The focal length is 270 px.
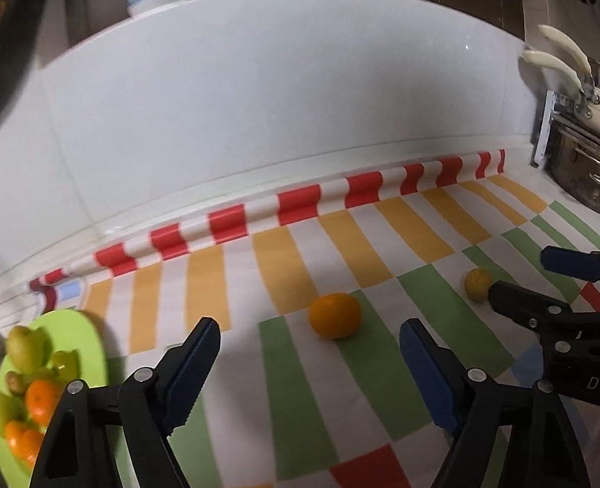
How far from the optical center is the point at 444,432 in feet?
0.362

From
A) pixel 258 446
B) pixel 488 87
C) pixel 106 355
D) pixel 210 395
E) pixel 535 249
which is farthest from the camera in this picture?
pixel 488 87

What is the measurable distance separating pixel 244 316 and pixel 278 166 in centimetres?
15.2

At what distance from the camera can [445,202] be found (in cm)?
28.6

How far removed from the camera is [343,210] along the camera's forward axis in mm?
291

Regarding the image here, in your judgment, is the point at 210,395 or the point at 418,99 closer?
the point at 210,395

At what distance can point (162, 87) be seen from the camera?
7.19 inches

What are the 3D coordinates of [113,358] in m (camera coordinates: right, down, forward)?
(-0.159, 0.095, 0.170)

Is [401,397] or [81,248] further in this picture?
[81,248]

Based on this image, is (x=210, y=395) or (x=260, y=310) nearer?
(x=210, y=395)

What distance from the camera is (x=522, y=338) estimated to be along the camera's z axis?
142 millimetres

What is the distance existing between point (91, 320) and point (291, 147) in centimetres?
27.4

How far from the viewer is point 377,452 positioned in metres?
0.111

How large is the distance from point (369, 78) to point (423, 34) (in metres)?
0.094

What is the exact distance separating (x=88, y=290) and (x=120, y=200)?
11.7 centimetres

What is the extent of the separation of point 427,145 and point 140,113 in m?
0.325

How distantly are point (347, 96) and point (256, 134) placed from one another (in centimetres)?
10.0

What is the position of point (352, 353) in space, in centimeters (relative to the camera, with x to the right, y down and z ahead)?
(3.4, 7.3, 16.4)

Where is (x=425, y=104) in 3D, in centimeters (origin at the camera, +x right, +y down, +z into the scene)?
(14.9, -16.9, 26.5)

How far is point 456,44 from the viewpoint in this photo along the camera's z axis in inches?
8.60

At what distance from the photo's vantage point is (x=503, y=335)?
14.9 cm

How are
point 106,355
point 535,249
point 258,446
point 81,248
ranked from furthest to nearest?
point 81,248
point 535,249
point 106,355
point 258,446

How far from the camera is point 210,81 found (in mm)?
194
